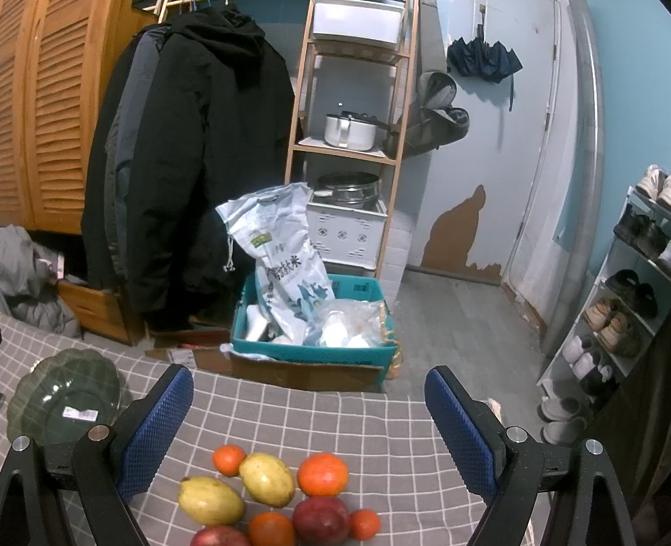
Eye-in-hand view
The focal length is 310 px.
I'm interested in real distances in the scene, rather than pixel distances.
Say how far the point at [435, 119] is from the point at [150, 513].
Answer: 1.011 m
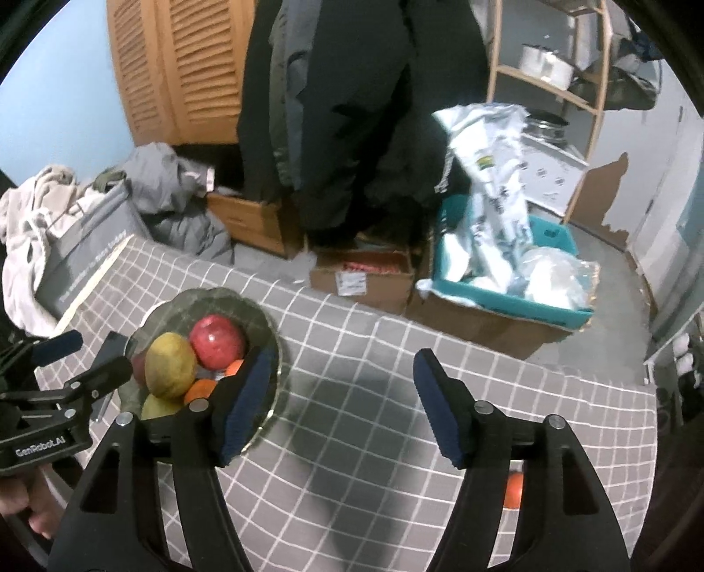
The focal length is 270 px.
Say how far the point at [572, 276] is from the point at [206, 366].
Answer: 0.628 m
